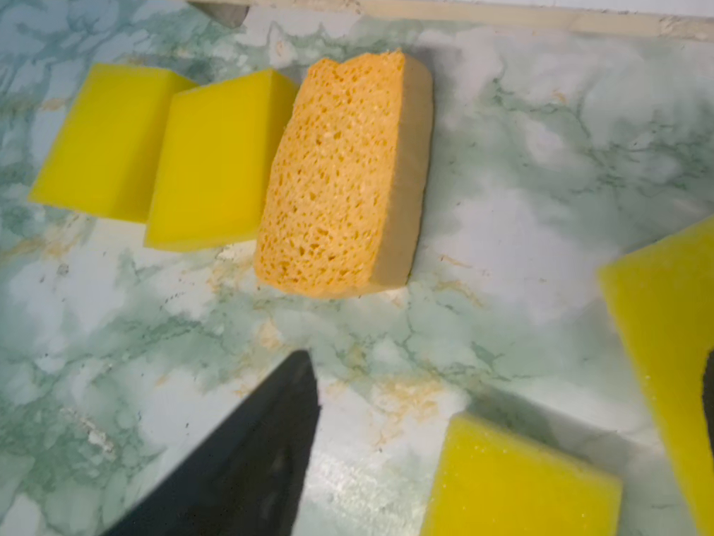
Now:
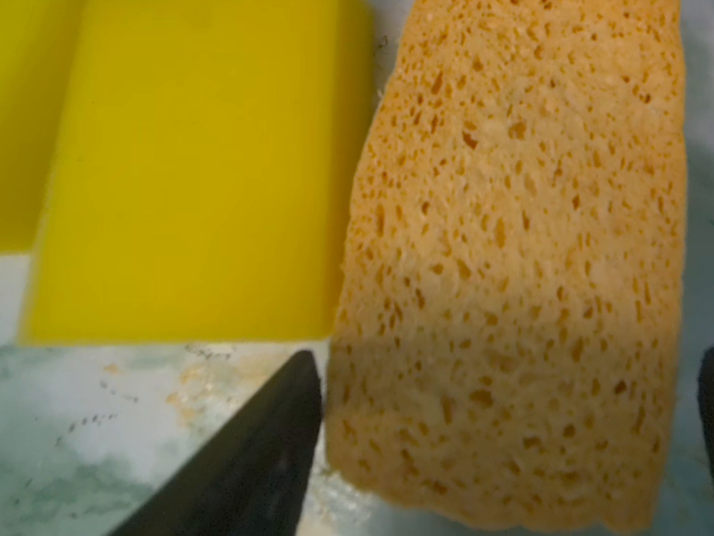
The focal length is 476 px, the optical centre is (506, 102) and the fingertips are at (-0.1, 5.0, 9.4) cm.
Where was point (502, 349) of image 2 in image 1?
[323, 225]
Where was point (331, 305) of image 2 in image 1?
[260, 214]
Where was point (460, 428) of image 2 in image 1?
[305, 257]
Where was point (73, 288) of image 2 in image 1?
[164, 221]
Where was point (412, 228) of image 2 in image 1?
[293, 181]
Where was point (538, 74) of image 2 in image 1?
[347, 110]
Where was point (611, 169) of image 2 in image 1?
[371, 145]
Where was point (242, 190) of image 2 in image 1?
[230, 175]
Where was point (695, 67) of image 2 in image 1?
[444, 89]
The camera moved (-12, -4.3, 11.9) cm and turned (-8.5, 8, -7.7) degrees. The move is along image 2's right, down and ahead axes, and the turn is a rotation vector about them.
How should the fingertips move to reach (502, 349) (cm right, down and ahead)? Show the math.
Same point in image 1: (323, 225)
Lens distortion: small
With the camera's turn undone = (323, 225) rotated by (8.5, -8, 7.7) degrees = (236, 127)
Disparity in x = 236 - 502 = -266 px
Pixels from centre = 236 - 506 = -270 px
Depth = (focal length · move right - pixels from centre · move ahead) / disparity = (476 · (-12) - (-270) · 11.9) / (-266) = (-5712 - (-3213)) / (-266) = -2499 / (-266) = 9.4 cm
Right of the camera ≈ -0.1 cm
Down from the camera ≈ 4.6 cm
From the fingertips = (right, down, depth) - fingertips = (-0.1, 4.6, 9.4) - (-0.1, 5.0, 9.4) = (0.0, -0.4, 0.0) cm
Would the fingertips close on that exact spot? yes
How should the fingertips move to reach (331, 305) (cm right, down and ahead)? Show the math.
Same point in image 1: (260, 214)
Lens distortion: small
With the camera's turn undone = (260, 214) rotated by (8.5, -8, 7.7) degrees = (165, 108)
Disparity in y = 108 - 305 = -197 px
Pixels from centre = 108 - 102 = 6 px
Depth = (focal length · move down - pixels from centre · move ahead) / disparity = (476 · (-4.3) - 6 · 11.9) / (-197) = (-2046.8 - 71.4) / (-197) = -2118.2 / (-197) = 10.8 cm
Right of the camera ≈ -4.0 cm
Down from the camera ≈ 4.4 cm
From the fingertips = (right, down, depth) - fingertips = (-4.0, 4.4, 10.8) - (-0.1, 5.0, 9.4) = (-3.9, -0.6, 1.4) cm
Would the fingertips close on that exact spot? no
